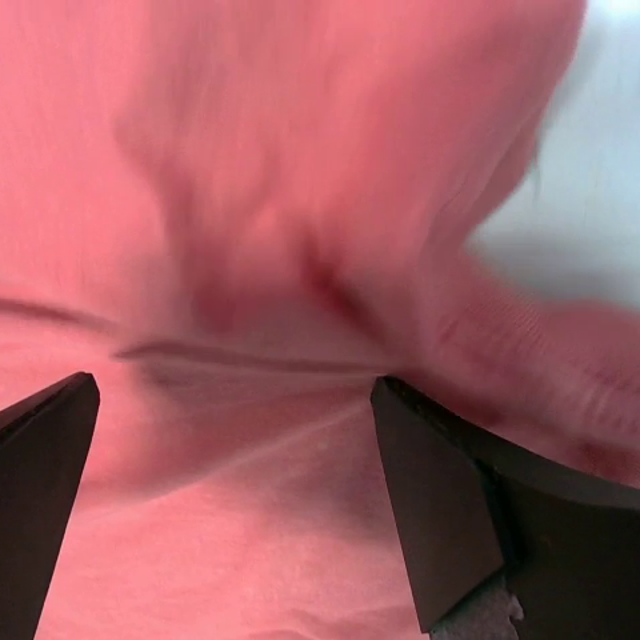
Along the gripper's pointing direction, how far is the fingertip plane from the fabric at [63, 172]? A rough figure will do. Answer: About 4 centimetres.
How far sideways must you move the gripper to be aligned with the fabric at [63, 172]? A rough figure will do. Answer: Left: 5 centimetres.
